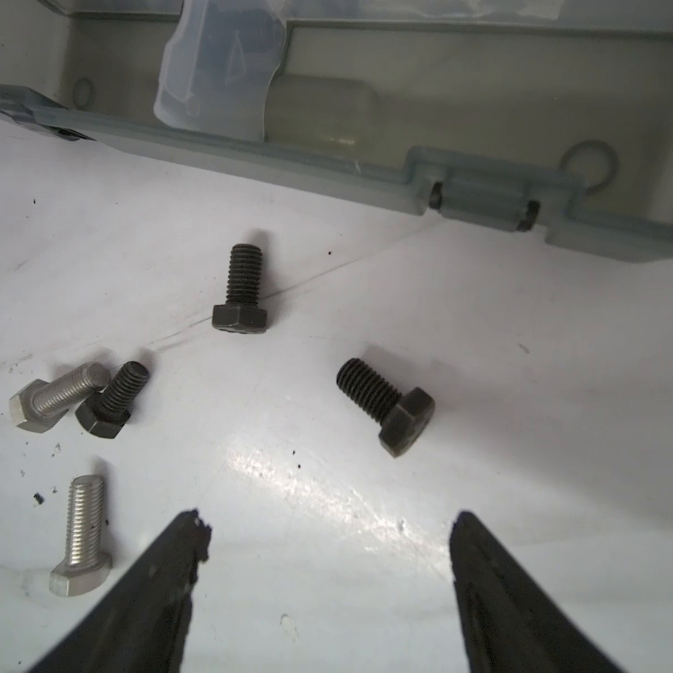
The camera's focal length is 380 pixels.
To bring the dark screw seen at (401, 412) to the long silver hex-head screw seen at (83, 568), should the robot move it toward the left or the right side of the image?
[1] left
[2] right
1
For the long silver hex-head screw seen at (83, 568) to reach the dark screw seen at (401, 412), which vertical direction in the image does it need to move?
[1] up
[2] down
1
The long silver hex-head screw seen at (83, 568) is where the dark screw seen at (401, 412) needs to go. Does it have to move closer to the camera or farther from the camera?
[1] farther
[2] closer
1
